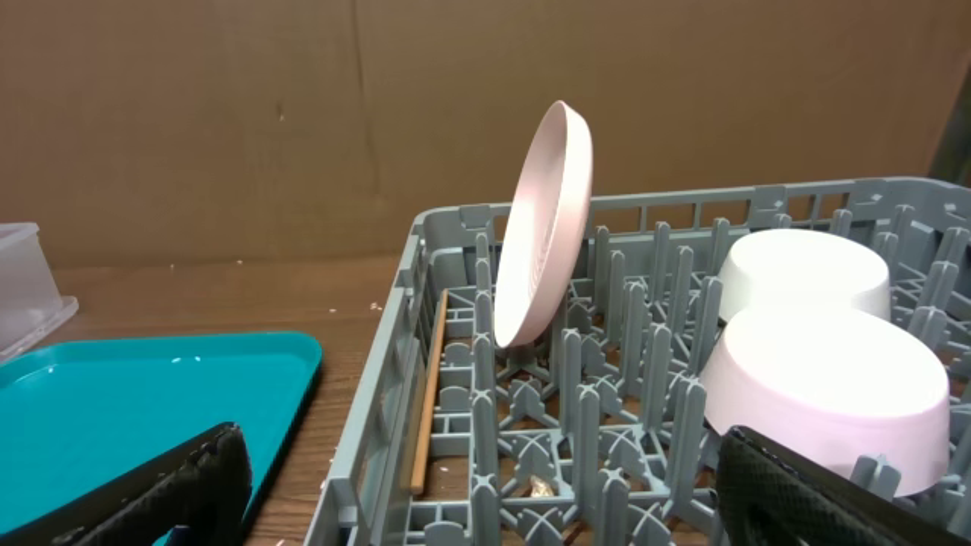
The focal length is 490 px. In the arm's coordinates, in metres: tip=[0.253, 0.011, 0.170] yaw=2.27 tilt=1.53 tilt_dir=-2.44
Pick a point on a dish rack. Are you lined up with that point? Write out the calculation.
Dish rack: pixel (380, 410)
Spot straight below the gripper: below the picture
Error right in the picture: about -0.060 m
Error up in the picture: about 0.122 m
Picture right, in the arm's axes = (cos(yaw), sin(yaw)) = (cos(2.27), sin(2.27)) = (-0.644, 0.765)
Picture up, in the arm's axes = (-sin(yaw), cos(yaw)) = (-0.765, -0.644)
Move = error right * picture right + error up * picture up = -0.060 * (-0.644, 0.765) + 0.122 * (-0.765, -0.644) = (-0.055, -0.124) m
New position = tip + move = (0.253, 0.011) + (-0.055, -0.124) = (0.198, -0.113) m
Length of the move = sqrt((-0.055)^2 + (-0.124)^2) = 0.136 m
Lined up (within 0.02 m)? 0.136 >= 0.02, so no
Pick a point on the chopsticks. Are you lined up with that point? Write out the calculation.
Chopsticks: pixel (428, 396)
Spot straight below the gripper: below the picture
Error right in the picture: about -0.051 m
Error up in the picture: about 0.205 m
Picture right, in the arm's axes = (cos(yaw), sin(yaw)) = (cos(2.27), sin(2.27)) = (-0.644, 0.765)
Picture up, in the arm's axes = (-sin(yaw), cos(yaw)) = (-0.765, -0.644)
Move = error right * picture right + error up * picture up = -0.051 * (-0.644, 0.765) + 0.205 * (-0.765, -0.644) = (-0.124, -0.171) m
New position = tip + move = (0.253, 0.011) + (-0.124, -0.171) = (0.129, -0.160) m
Length of the move = sqrt((-0.124)^2 + (-0.171)^2) = 0.211 m
Lined up (within 0.02 m)? 0.211 >= 0.02, so no
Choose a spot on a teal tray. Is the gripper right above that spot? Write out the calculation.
Teal tray: pixel (137, 396)
Spot straight below the gripper: below the picture
Error right in the picture: about -0.301 m
Error up in the picture: about 0.244 m
Picture right, in the arm's axes = (cos(yaw), sin(yaw)) = (cos(2.27), sin(2.27)) = (-0.644, 0.765)
Picture up, in the arm's axes = (-sin(yaw), cos(yaw)) = (-0.765, -0.644)
Move = error right * picture right + error up * picture up = -0.301 * (-0.644, 0.765) + 0.244 * (-0.765, -0.644) = (0.007, -0.387) m
New position = tip + move = (0.253, 0.011) + (0.007, -0.387) = (0.260, -0.376) m
Length of the move = sqrt(0.007^2 + (-0.387)^2) = 0.387 m
Lined up (within 0.02 m)? 0.387 >= 0.02, so no
